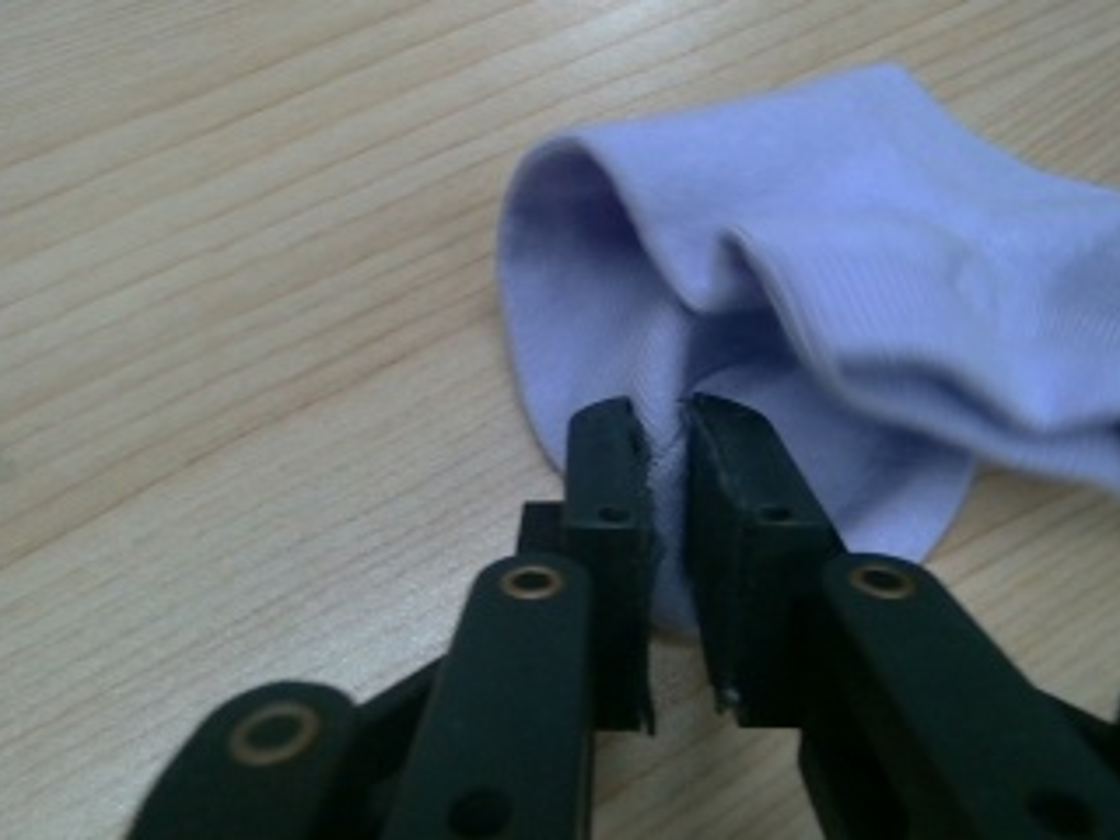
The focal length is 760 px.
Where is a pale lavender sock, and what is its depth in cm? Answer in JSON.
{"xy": [789, 253], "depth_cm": 8.1}
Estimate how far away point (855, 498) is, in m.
0.098
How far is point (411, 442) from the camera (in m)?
0.115
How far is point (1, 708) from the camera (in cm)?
9.9
